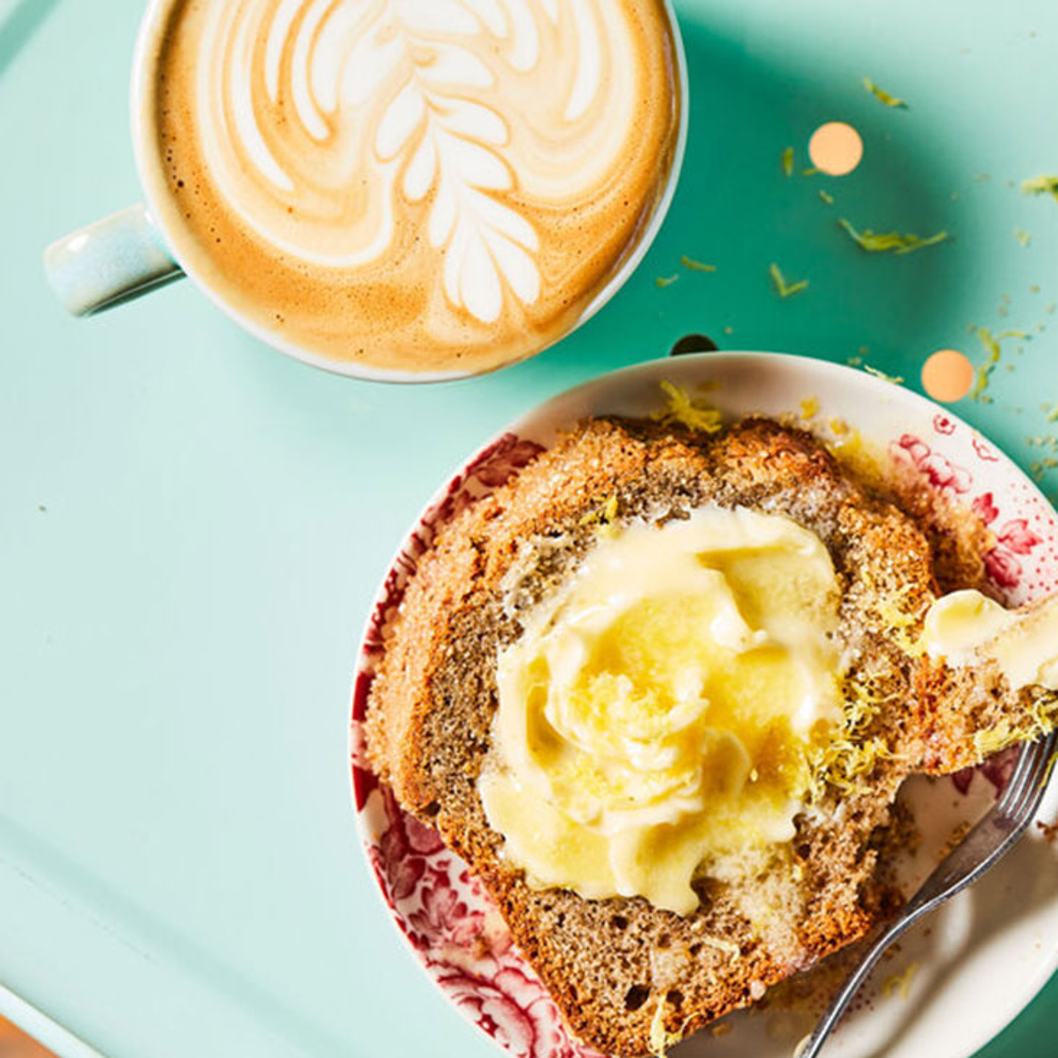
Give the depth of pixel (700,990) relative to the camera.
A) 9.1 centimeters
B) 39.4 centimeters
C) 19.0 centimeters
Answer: B
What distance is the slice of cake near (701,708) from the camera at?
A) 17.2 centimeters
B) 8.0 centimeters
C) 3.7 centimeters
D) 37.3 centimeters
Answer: D
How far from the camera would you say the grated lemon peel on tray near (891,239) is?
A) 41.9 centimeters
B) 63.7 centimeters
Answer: A
